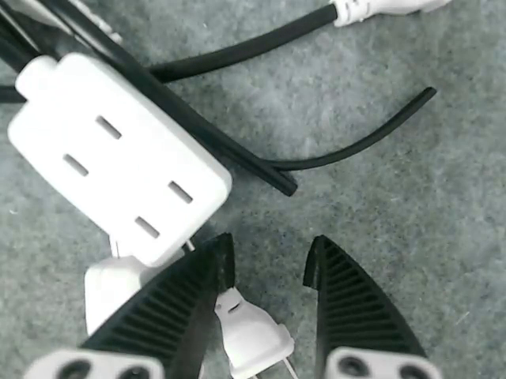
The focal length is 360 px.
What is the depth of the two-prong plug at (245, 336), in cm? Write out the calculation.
Actual span ~ 2.2 cm
Edges: (223, 342), (285, 327)
Span in the image = sqrt((285 - 223)**2 + (342 - 327)**2) = 64 px
Distance from the camera = focal length * actual span / span in the image = 360 * 2.2 / 64 = 12.4 cm
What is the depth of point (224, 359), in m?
0.135
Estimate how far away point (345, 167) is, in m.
0.132
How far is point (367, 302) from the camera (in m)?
0.095
